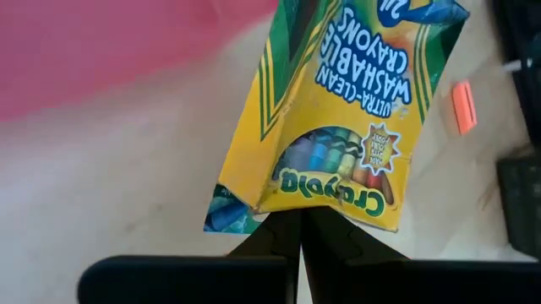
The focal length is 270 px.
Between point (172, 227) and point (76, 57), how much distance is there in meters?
0.108

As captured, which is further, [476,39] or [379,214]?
[476,39]

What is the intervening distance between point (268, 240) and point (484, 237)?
41.5 cm

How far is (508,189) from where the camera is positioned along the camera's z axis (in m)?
0.361

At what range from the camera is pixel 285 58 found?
0.079 meters

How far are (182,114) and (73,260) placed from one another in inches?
3.84

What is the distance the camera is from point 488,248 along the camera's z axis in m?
0.360

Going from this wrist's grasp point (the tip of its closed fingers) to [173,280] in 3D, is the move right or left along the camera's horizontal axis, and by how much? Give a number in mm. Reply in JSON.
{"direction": "left", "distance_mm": 23}

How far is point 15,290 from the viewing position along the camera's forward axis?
12.8 centimetres

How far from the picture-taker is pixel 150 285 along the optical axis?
3.6 centimetres

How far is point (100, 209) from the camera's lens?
0.480 ft

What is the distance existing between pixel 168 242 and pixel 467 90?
365 mm

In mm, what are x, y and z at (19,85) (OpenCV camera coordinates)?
(-124, -34, 132)

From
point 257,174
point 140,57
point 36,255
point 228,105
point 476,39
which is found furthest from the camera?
point 476,39

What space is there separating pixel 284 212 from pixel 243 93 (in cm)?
12.8

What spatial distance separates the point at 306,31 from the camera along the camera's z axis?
0.078 metres

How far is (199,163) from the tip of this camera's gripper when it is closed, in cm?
8.8

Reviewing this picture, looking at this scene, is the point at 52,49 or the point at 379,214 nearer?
the point at 379,214

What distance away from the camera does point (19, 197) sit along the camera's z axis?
0.427 feet

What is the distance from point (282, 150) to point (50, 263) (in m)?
0.136

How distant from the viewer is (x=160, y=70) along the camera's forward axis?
16.6cm

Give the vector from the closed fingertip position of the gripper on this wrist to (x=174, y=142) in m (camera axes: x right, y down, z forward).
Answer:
(-0.071, -0.027, 0.058)

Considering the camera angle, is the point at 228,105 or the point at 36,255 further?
the point at 228,105

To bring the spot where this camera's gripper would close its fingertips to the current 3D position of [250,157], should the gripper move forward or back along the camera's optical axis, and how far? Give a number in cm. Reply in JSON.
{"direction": "back", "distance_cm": 2.8}

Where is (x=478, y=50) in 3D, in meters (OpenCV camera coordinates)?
(0.290, -0.147, 0.381)

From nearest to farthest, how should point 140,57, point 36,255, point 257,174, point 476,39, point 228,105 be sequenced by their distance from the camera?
1. point 257,174
2. point 36,255
3. point 140,57
4. point 228,105
5. point 476,39

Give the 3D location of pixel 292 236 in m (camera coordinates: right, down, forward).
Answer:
(0.005, 0.020, 0.068)
